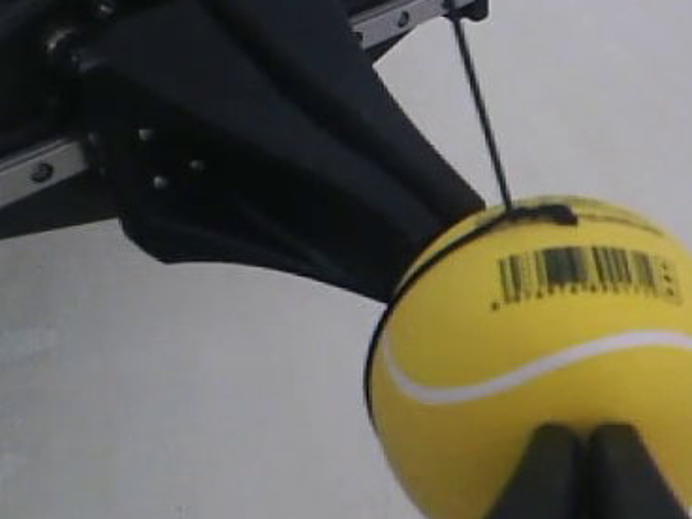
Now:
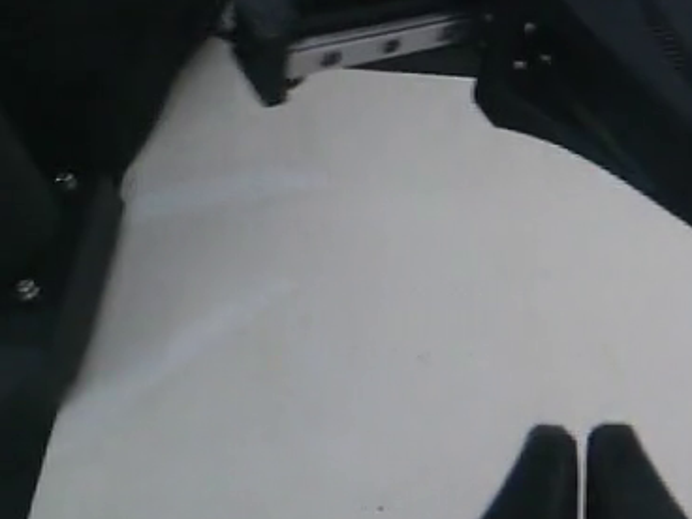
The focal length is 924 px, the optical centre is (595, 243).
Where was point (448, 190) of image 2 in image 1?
[200, 314]
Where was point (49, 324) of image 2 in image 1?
out of view
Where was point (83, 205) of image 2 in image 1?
out of view
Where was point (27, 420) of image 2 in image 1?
out of view
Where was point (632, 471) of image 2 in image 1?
on the gripper
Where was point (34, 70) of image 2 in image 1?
out of view
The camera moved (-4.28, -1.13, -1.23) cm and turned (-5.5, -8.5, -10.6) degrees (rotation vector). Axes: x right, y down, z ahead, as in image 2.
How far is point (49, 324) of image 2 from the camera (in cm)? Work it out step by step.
Match in image 1: out of view, so can't triangulate
Depth ≈ 39.3 cm
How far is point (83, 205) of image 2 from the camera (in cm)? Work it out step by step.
Match in image 1: out of view, so can't triangulate
Depth ≈ 43.9 cm
